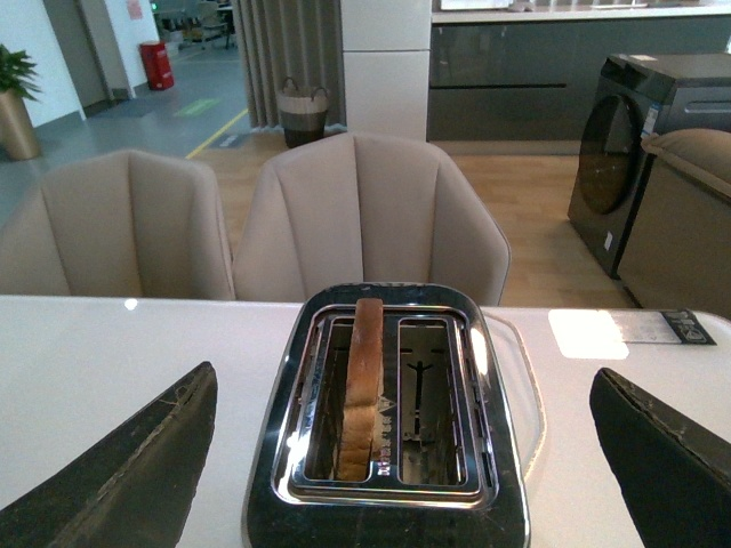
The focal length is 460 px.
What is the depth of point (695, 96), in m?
1.642
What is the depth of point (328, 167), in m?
0.850
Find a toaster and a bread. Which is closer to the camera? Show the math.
Toaster: pixel (388, 507), depth ≈ 23.0 cm
Bread: pixel (363, 383), depth ≈ 26.7 cm
Compare the depths: 23.0 < 26.7
Answer: toaster
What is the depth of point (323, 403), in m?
0.306
